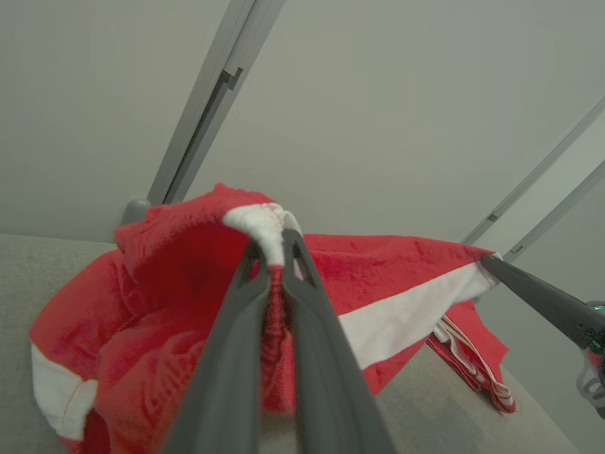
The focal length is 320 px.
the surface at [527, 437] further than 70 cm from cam no
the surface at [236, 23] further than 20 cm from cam yes
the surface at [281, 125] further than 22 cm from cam yes
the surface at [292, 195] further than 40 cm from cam yes
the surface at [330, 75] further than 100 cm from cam no
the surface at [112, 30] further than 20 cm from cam yes
